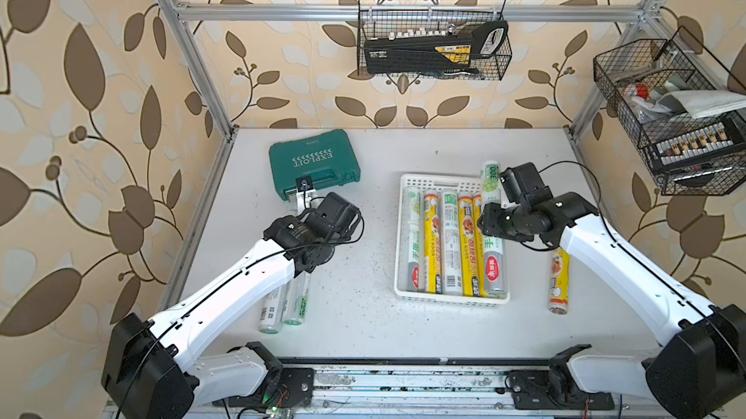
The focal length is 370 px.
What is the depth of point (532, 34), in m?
0.993
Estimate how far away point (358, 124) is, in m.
1.253
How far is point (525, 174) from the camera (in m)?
0.639
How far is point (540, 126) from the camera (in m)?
1.251
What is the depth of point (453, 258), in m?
0.890
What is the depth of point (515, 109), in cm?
119.8
